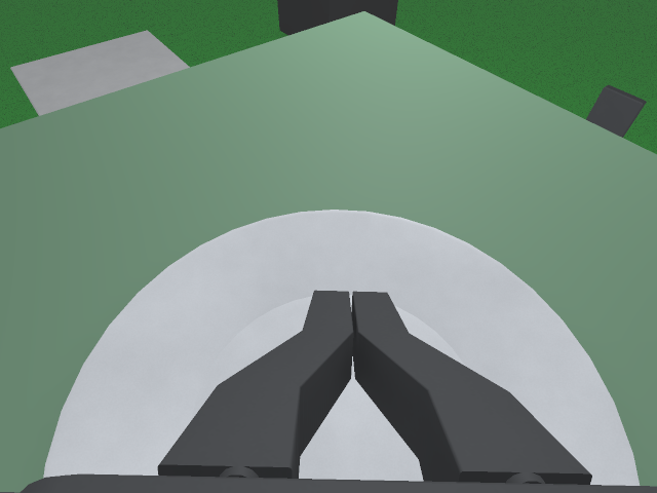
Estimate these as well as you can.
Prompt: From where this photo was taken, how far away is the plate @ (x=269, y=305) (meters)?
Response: 0.257 meters

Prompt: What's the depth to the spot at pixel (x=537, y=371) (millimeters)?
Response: 221 millimeters

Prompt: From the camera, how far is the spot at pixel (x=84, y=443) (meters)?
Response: 0.192 meters

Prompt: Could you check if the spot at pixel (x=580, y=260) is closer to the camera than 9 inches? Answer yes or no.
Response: No

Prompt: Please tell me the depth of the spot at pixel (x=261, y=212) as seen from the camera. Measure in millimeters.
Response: 315 millimeters

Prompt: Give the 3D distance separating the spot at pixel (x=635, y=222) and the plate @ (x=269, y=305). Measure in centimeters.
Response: 27.9 centimeters

